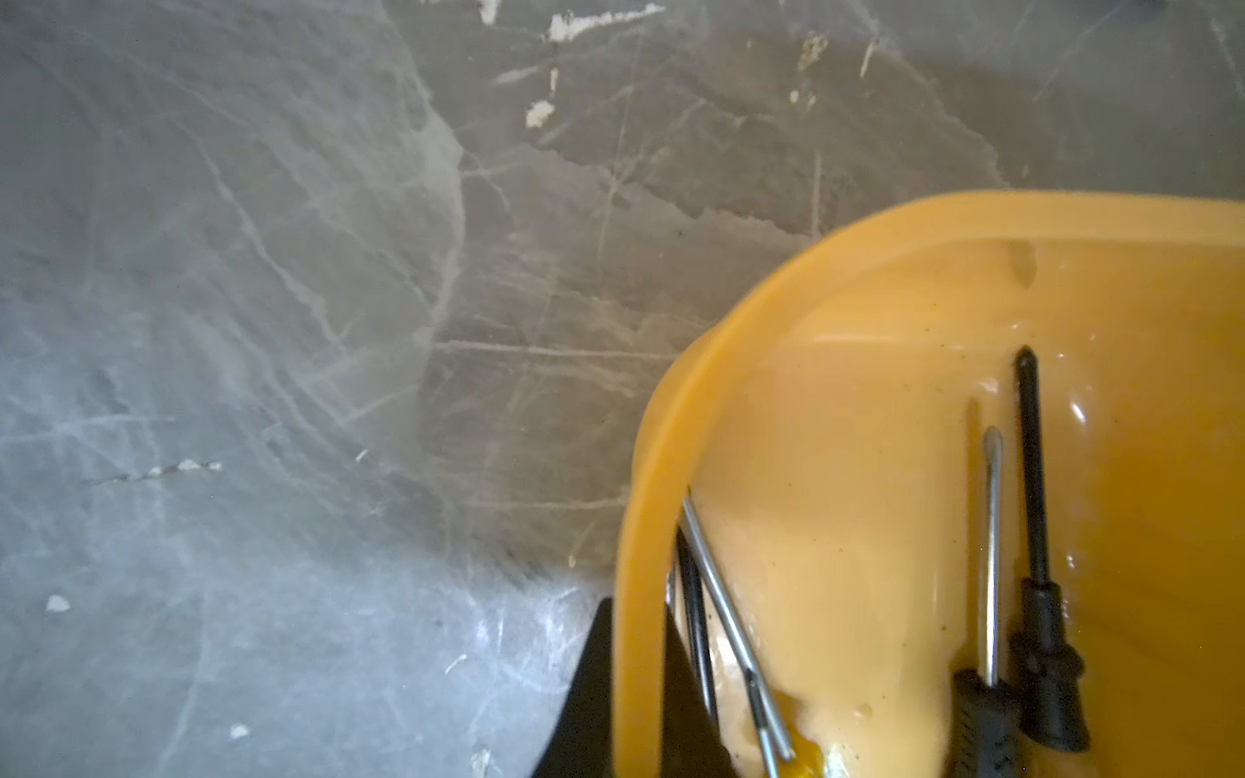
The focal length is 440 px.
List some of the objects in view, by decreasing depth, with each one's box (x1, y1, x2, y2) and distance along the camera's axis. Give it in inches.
1. silver metal rod: [978, 427, 1004, 687], 5.0 in
2. black screwdriver: [951, 427, 1021, 778], 4.8 in
3. black screwdriver: [1010, 346, 1090, 753], 4.8 in
4. silver metal rod: [683, 493, 794, 762], 4.5 in

